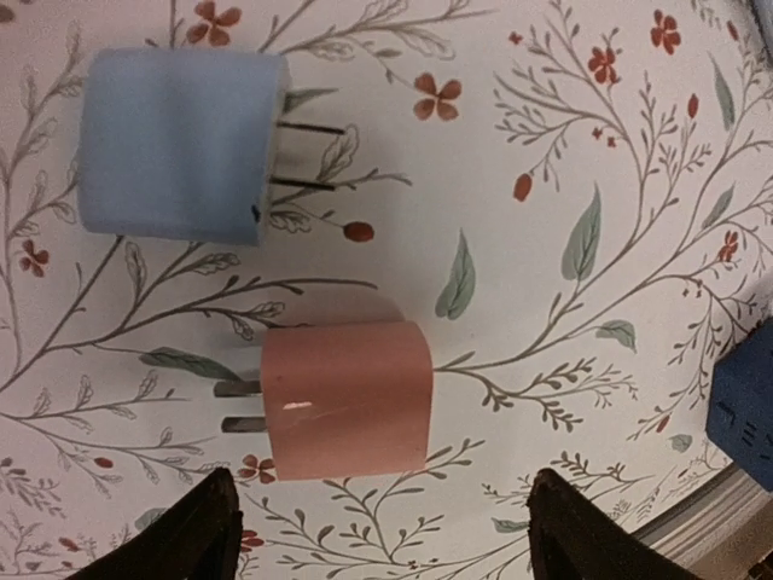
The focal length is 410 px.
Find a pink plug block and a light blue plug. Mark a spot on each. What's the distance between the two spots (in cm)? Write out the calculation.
Pink plug block: at (347, 389), depth ≈ 9.5 cm
Light blue plug: at (178, 123), depth ≈ 7.0 cm
Difference across the image ≈ 6.4 cm
Depth difference = 9.5 − 7.0 = 2.5 cm
Straight-line distance = √(difference across the image² + depth difference²) = √(6.4² + 2.5²) = 6.9 cm
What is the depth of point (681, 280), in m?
0.137
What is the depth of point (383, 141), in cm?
10.3
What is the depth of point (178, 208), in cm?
7.5
